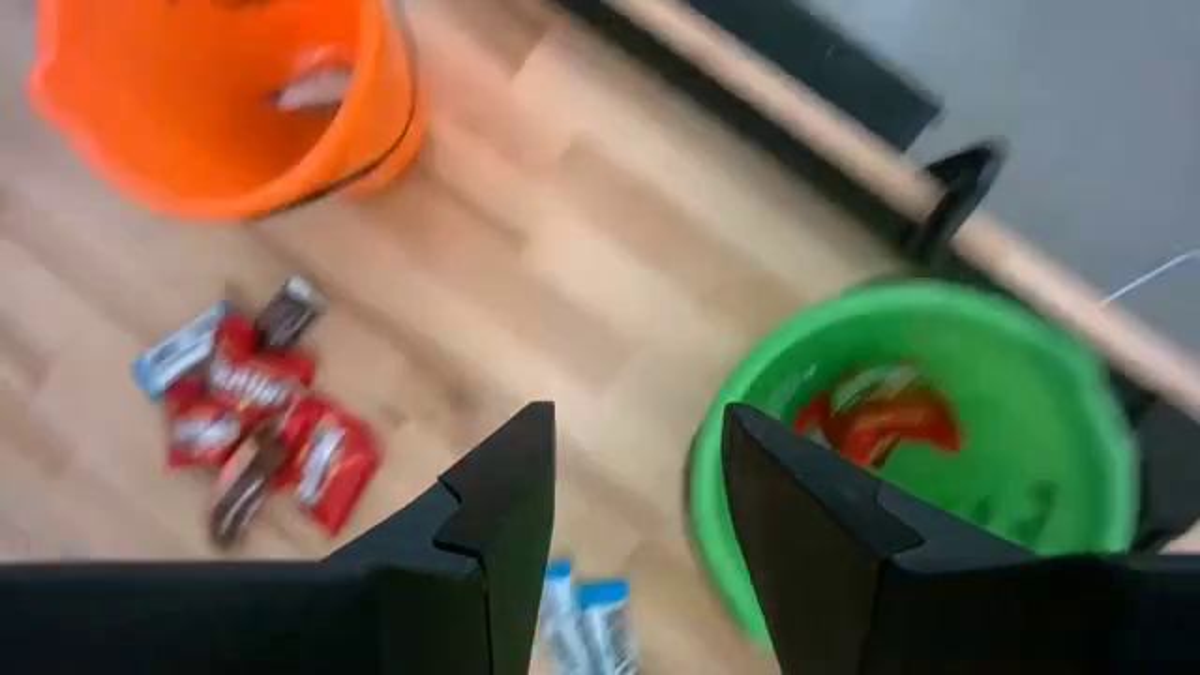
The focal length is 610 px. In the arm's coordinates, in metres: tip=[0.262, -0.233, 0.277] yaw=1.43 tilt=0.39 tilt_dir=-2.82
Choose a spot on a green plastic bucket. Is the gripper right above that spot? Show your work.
Green plastic bucket: at (1039, 479)
Where the gripper would land: (695, 361)
Error right in the image ≈ 0.155 m
Error up in the image ≈ -0.046 m
Image right, in the arm's axes = (cos(yaw), sin(yaw)) = (cos(1.43), sin(1.43)) = (0.140, 0.990)
Image up, in the arm's axes = (-sin(yaw), cos(yaw)) = (-0.990, 0.140)
Move = error right × image right + error up × image up = 0.155 × (0.140, 0.990) + (-0.046) × (-0.990, 0.140) = (0.067, 0.147) m
New position = tip + move = (0.262, -0.233) + (0.067, 0.147) = (0.329, -0.086) m
Length of the move = √(0.067² + 0.147²) = 0.162 m
Lined up (within 0.02 m)? 0.162 ≥ 0.02, so no
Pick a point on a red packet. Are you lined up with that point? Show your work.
Red packet: at (327, 437)
Where the gripper would land: (695, 361)
Error right in the image ≈ -0.247 m
Error up in the image ≈ -0.055 m
Image right, in the arm's axes = (cos(yaw), sin(yaw)) = (cos(1.43), sin(1.43)) = (0.140, 0.990)
Image up, in the arm's axes = (-sin(yaw), cos(yaw)) = (-0.990, 0.140)
Move = error right × image right + error up × image up = -0.247 × (0.140, 0.990) + (-0.055) × (-0.990, 0.140) = (0.020, -0.252) m
New position = tip + move = (0.262, -0.233) + (0.020, -0.252) = (0.282, -0.485) m
Length of the move = √(0.020² + (-0.252)²) = 0.253 m
Lined up (within 0.02 m)? 0.253 ≥ 0.02, so no
